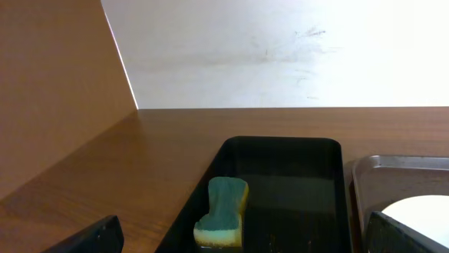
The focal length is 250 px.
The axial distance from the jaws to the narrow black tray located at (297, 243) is 0.132 m.
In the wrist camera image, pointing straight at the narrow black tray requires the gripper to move down.
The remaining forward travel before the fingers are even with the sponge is 0.131 m.
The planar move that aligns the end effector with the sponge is 0.031 m left and 0.141 m down.
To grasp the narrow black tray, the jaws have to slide right.
